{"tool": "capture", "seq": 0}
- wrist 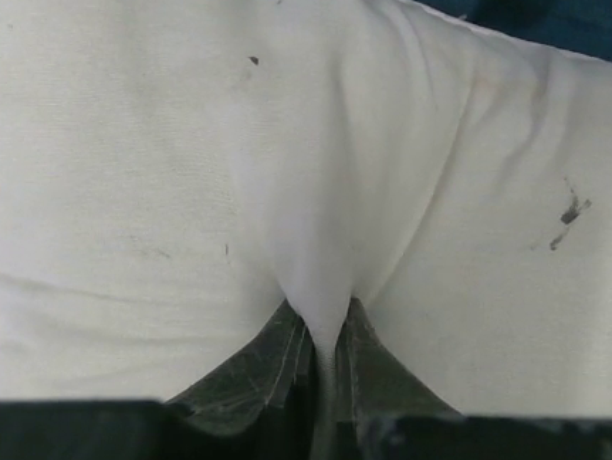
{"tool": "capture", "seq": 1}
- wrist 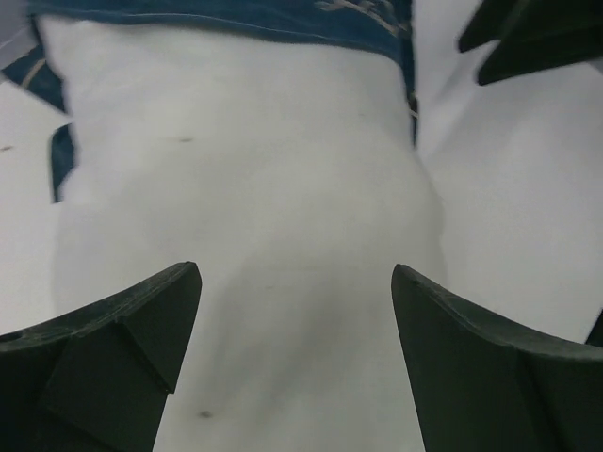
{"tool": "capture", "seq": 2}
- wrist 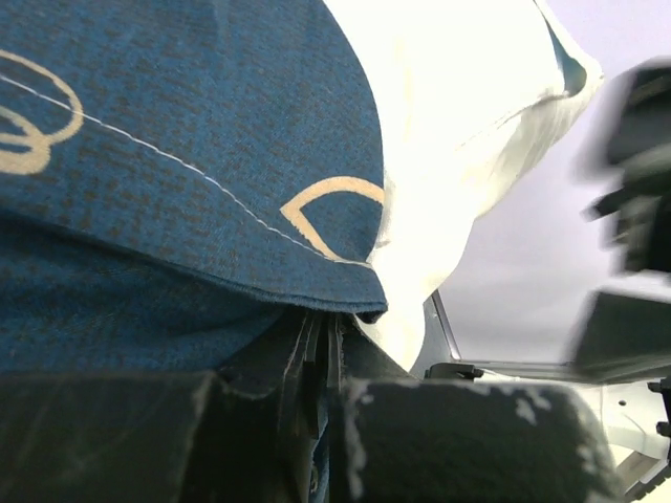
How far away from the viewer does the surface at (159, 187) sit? Approx. 92 millimeters
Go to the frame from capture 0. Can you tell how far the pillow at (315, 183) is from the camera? Approx. 168 millimeters
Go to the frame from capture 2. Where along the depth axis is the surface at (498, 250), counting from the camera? Approx. 724 millimeters
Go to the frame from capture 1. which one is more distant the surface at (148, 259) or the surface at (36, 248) The surface at (36, 248)
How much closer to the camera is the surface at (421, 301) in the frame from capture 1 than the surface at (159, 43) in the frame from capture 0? 74 millimeters
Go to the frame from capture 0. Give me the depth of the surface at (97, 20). Approx. 183 millimeters
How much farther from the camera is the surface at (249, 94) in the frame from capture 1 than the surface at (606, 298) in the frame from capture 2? 46 millimeters
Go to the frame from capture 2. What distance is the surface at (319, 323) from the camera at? Approx. 112 millimeters
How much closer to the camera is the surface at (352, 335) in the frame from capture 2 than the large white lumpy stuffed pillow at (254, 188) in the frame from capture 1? 127 millimeters
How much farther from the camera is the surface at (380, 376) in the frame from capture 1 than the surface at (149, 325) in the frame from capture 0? 47 millimeters
